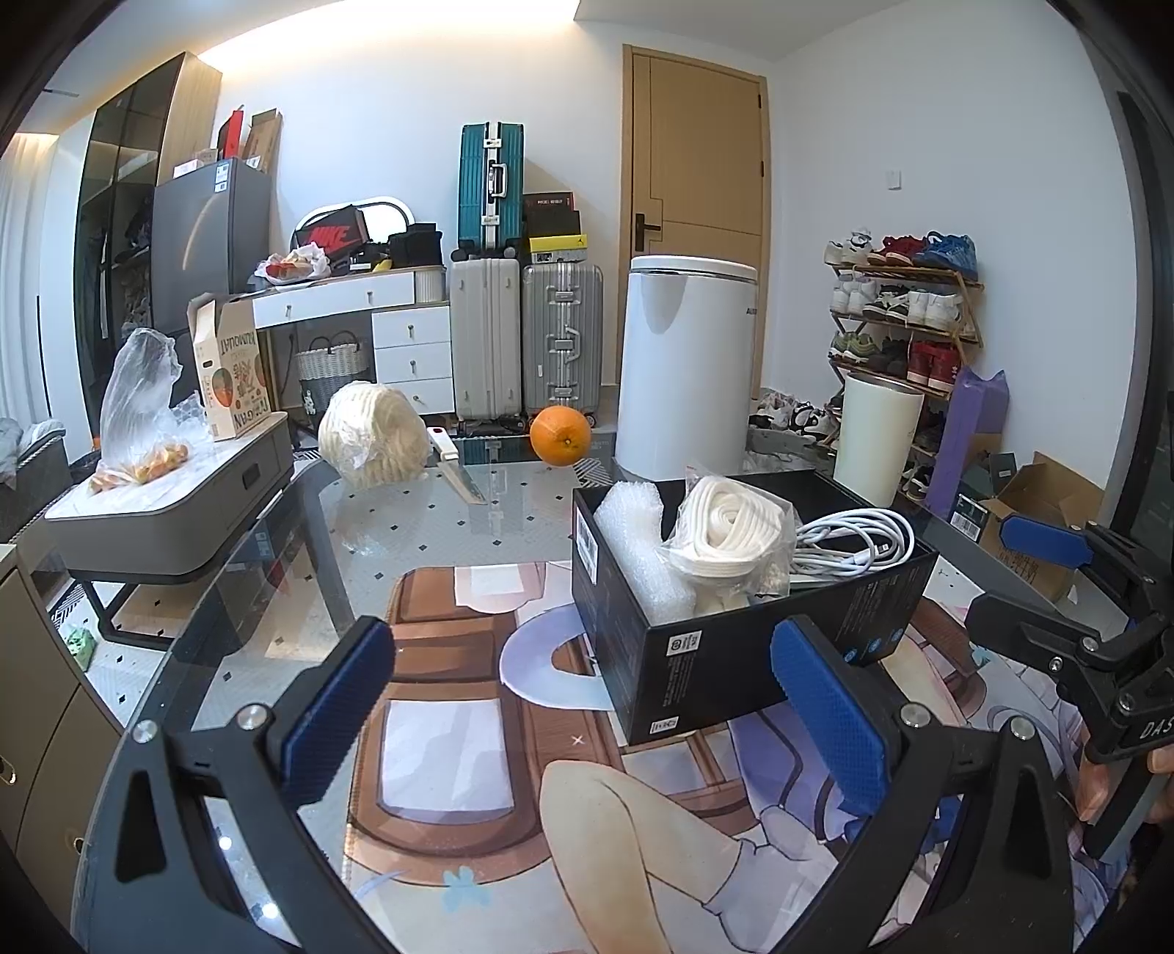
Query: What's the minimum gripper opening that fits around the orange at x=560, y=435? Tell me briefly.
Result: I'd put it at 0.064 metres.
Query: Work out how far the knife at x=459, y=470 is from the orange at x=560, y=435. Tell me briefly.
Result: approx 0.113 metres
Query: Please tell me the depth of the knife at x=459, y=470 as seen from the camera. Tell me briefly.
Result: It's 0.462 metres away.
